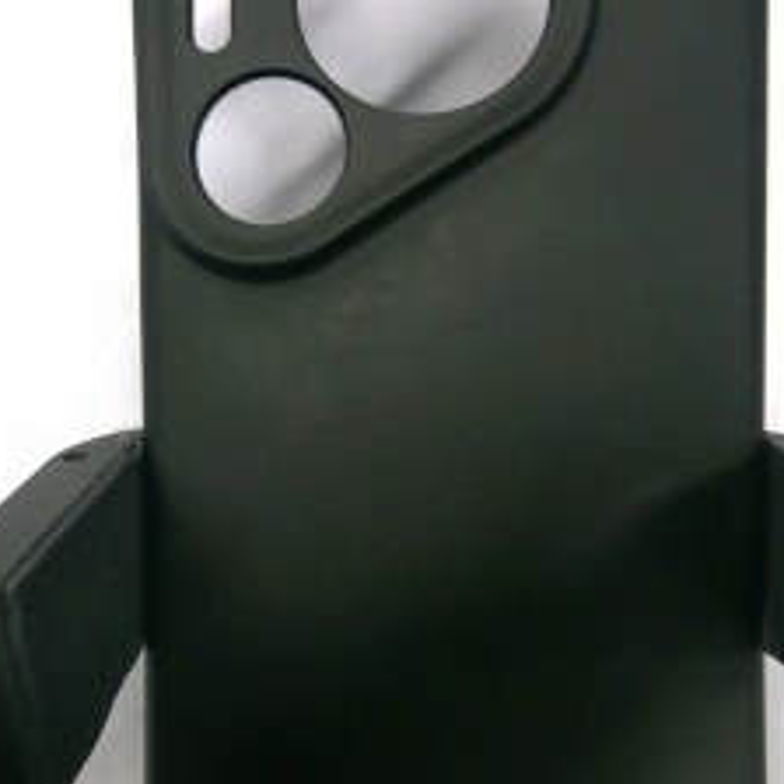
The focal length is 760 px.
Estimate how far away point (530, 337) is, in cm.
8.3
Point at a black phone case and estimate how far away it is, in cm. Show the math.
Location: (453, 358)
Opposite edges: (148, 420), (761, 420)
Size in pixels = 761 − 148 = 613 px
Physical size ≈ 6.8 cm
Depth = focal length × physical size ÷ size in pixels = 760 × 6.8 ÷ 613 = 8.4 cm
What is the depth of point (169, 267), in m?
0.082
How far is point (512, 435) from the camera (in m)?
0.084
